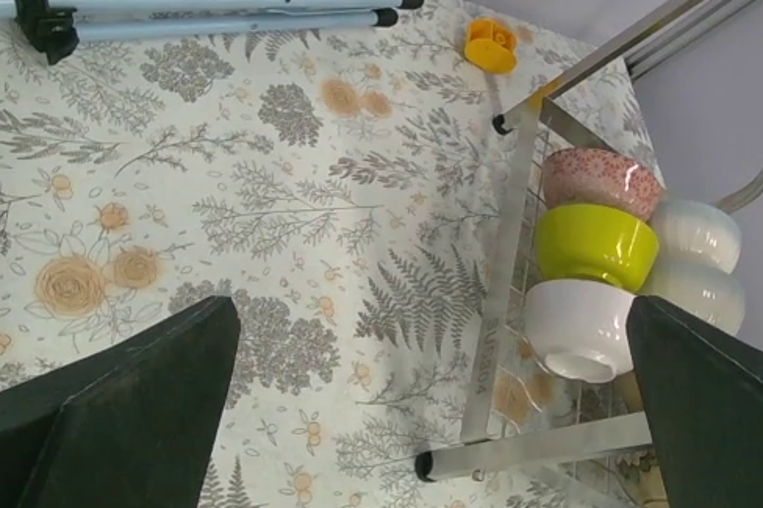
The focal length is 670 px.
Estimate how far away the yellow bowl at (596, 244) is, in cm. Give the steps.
True span ≈ 10.8 cm
Edge pixels: (533, 236), (655, 254)
Apparent span = sqrt((655 - 533)^2 + (254 - 236)^2) = 123 px
Depth = focal length * true span / apparent span = 670 * 10.8 / 123 = 58.8 cm
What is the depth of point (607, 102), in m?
0.911
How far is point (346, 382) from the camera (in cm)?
50.8
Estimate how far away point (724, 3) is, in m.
0.909
